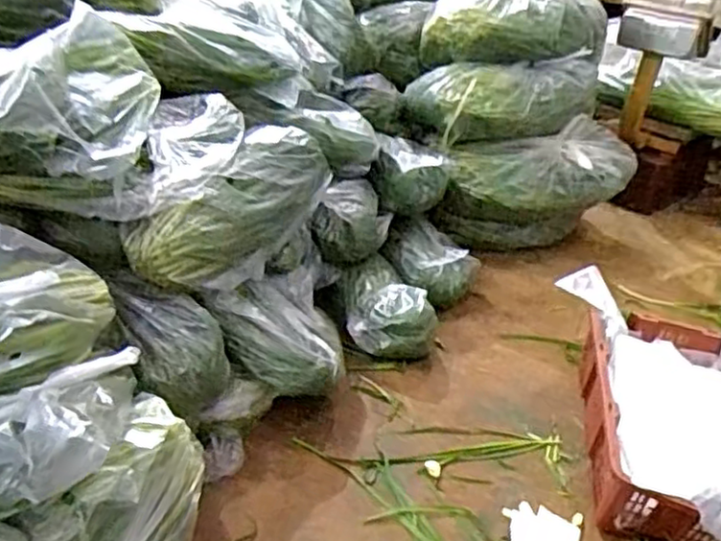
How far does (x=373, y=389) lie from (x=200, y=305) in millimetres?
366

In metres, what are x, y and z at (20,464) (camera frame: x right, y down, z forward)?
(-0.333, 0.189, 0.635)

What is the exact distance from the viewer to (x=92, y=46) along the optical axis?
1089 millimetres

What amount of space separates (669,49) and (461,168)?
0.659 meters

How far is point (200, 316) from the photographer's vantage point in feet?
3.388

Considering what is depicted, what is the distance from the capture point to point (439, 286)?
4.742ft

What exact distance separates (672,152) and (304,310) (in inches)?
52.63

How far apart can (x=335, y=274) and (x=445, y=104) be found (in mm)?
495

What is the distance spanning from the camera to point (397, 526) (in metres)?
0.976

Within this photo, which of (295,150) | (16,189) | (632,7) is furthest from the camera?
(632,7)

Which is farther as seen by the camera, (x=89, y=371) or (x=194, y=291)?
(x=194, y=291)

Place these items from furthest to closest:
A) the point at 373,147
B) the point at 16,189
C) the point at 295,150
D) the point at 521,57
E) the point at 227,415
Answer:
the point at 521,57 > the point at 373,147 > the point at 295,150 > the point at 227,415 > the point at 16,189

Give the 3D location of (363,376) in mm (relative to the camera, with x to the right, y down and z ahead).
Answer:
(5, 198, 1263)

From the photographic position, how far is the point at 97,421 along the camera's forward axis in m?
0.780

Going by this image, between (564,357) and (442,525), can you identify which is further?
(564,357)

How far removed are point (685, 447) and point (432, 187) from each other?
784 mm

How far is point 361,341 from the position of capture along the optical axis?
1.286 metres

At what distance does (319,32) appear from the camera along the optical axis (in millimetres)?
1695

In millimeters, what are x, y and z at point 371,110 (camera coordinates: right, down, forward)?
(21, -354, 1617)

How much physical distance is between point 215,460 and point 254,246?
36.6cm

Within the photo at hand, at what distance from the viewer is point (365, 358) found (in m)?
1.284

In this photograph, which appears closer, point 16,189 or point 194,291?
point 16,189

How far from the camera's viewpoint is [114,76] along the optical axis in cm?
110.5
